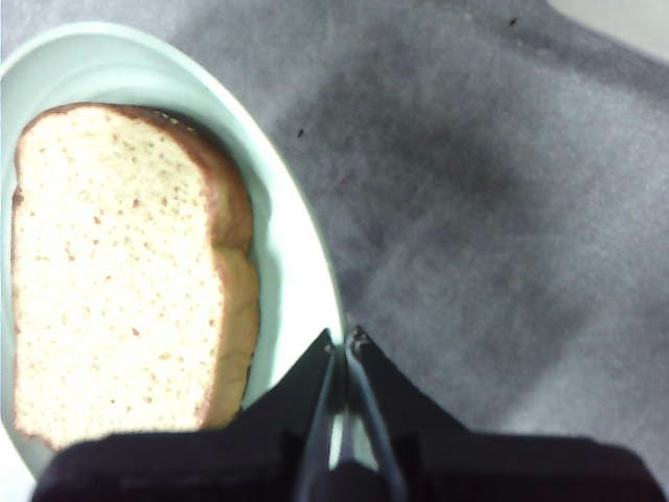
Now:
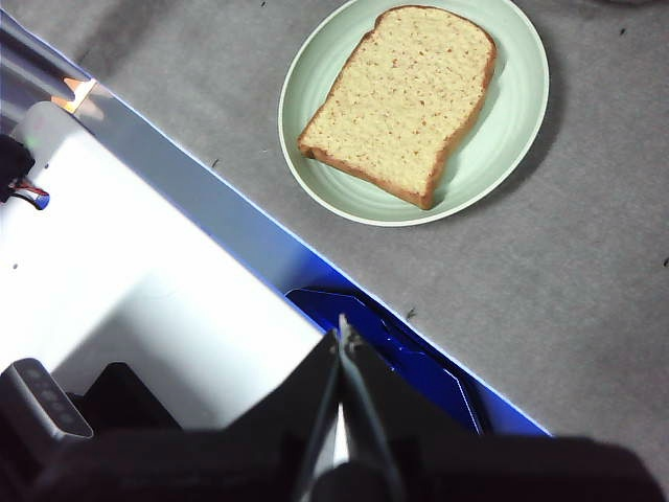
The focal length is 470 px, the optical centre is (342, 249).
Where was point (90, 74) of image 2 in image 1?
hidden
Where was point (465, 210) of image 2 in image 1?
out of view
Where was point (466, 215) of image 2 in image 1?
out of view
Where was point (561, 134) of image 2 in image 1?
out of view
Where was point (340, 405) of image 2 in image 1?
on the gripper
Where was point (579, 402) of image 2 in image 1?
out of view
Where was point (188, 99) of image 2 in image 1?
hidden
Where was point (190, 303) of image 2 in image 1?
out of view
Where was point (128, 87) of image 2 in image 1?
hidden
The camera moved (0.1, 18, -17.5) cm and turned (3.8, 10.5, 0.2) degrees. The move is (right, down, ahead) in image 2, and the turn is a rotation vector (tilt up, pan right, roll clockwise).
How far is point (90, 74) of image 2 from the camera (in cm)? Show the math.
Same point in image 1: hidden, so can't triangulate
Estimated depth ≈ 49.4 cm
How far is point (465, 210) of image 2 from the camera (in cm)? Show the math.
Same point in image 1: out of view, so can't triangulate
Estimated depth ≈ 34.2 cm
